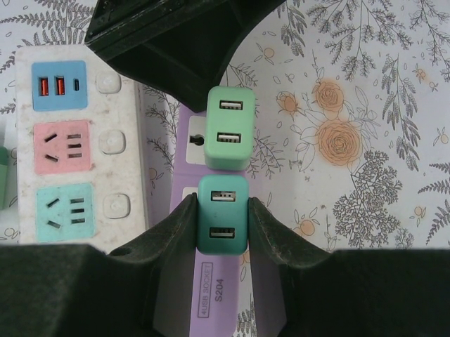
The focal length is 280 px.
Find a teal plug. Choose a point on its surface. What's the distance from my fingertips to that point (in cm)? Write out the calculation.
Where the fingertips would meet: at (223, 203), depth ≈ 14.9 cm
Teal plug: at (223, 213), depth ≈ 13.7 cm
Forward = object depth − fingertip depth = 13.7 − 14.9 = -1.2 cm
Right of the fingertips ≈ 0.0 cm
Down from the fingertips ≈ 0.4 cm
Straight-line distance = √(forward² + right² + down²) = √((-1.2)² + 0.0² + 0.4²) = 1.3 cm
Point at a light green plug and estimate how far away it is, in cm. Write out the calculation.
Position in the image: (229, 128)
Edge pixels: (226, 169), (232, 87)
Span in pixels = √((232 − 226)² + (169 − 87)²) = 82 px
Real span ≈ 4.5 cm
Distance = focal length × real span / span in pixels = 280 × 4.5 / 82 = 15.4 cm
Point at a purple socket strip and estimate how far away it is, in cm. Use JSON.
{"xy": [218, 281], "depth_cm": 17.6}
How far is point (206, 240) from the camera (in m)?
0.14
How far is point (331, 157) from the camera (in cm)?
23.3
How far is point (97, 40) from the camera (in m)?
0.11
